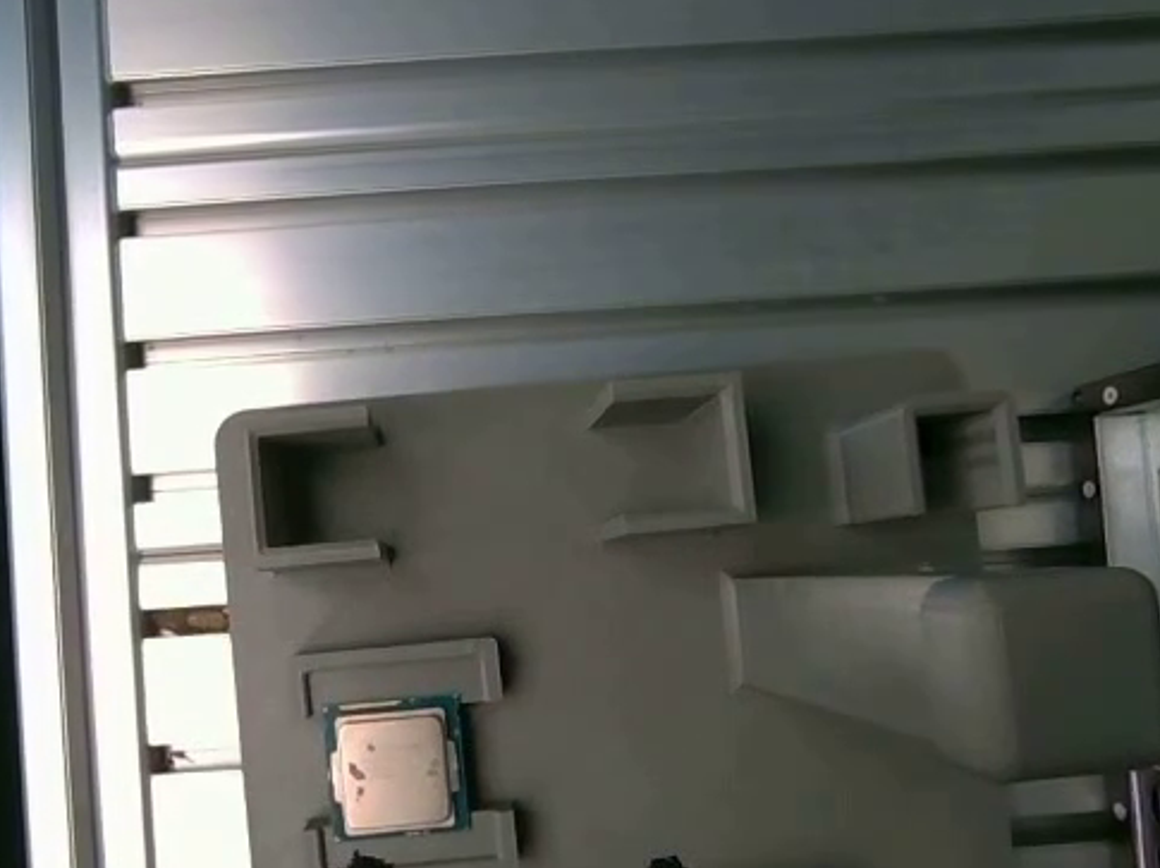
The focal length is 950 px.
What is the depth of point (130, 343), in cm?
28.2
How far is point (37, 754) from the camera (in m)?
0.275
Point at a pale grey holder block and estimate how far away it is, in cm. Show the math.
Position in the image: (938, 453)
Edge pixels: (831, 466), (1019, 446)
Size in the image = sqrt((1019 - 831)^2 + (466 - 446)^2) = 189 px
True size: about 4.8 cm
Depth = focal length * true size / size in the image = 950 * 4.8 / 189 = 24.1 cm
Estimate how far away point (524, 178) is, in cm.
28.3
